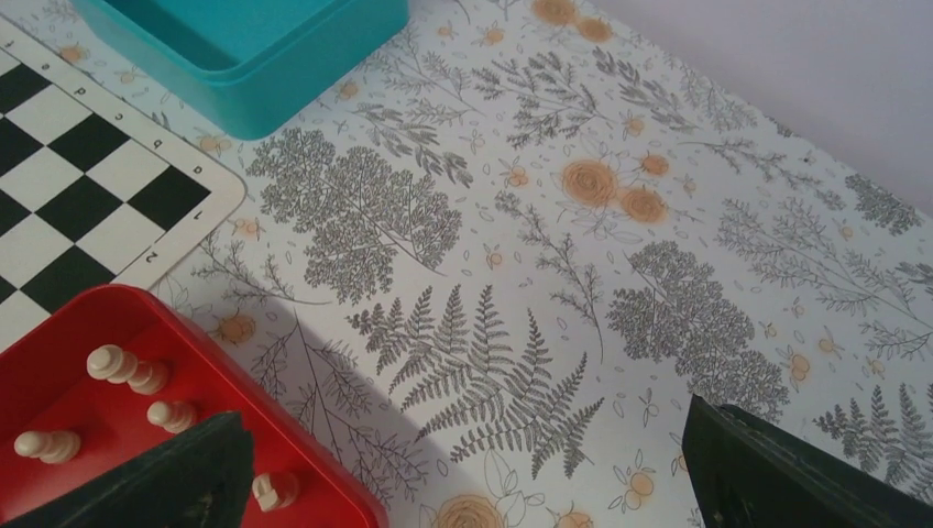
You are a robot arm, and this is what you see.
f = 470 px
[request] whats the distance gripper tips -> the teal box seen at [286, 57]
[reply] roughly 293 millimetres
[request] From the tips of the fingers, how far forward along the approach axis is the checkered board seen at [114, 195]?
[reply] Roughly 216 millimetres.
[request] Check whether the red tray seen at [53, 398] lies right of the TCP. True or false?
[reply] false
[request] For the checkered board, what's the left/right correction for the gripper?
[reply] Roughly 237 millimetres left for the checkered board.
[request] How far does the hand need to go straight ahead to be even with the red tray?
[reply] 116 millimetres forward.
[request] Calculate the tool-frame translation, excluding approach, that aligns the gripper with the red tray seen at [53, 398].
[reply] The sideways and vertical offset from the gripper's axis to the red tray seen at [53, 398] is 224 millimetres left and 96 millimetres down.
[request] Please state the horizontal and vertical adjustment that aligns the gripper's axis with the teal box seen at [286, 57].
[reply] It's 126 millimetres left and 64 millimetres up in the gripper's frame.
